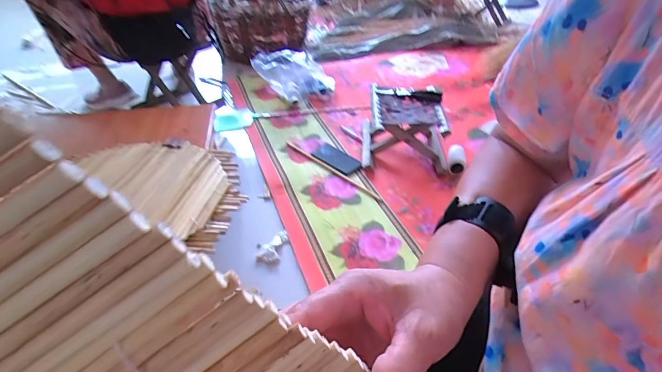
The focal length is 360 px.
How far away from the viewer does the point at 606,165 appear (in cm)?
22.0

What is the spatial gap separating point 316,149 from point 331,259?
0.421 meters

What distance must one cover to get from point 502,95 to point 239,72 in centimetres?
136.9

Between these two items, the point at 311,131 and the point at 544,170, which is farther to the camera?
the point at 311,131

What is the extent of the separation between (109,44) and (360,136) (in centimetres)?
80.4

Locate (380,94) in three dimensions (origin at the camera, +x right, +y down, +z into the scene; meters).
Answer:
(0.154, -0.283, 1.124)

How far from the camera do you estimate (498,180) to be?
32.8cm

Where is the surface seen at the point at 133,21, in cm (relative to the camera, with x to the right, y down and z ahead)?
(-55.7, -46.6, 102.2)

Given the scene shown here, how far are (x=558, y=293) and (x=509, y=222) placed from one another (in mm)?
87

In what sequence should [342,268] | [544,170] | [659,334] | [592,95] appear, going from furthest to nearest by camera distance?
[342,268] → [544,170] → [592,95] → [659,334]

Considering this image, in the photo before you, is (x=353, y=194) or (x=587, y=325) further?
(x=353, y=194)

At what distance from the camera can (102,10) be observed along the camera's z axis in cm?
100.6

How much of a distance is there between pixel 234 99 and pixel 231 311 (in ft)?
5.354

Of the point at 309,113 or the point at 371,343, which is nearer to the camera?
the point at 371,343

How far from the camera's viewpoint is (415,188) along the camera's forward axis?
103.9 cm

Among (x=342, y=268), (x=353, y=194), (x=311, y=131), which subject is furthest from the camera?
(x=311, y=131)

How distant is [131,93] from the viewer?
1.309m

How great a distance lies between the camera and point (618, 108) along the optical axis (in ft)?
0.688

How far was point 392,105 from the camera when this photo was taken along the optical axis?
1086 millimetres

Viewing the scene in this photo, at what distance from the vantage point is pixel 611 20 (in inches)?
8.42

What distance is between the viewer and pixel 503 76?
1.005 feet

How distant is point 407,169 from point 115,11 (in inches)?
36.99

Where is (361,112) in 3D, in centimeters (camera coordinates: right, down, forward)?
(11.1, -27.1, 133.3)
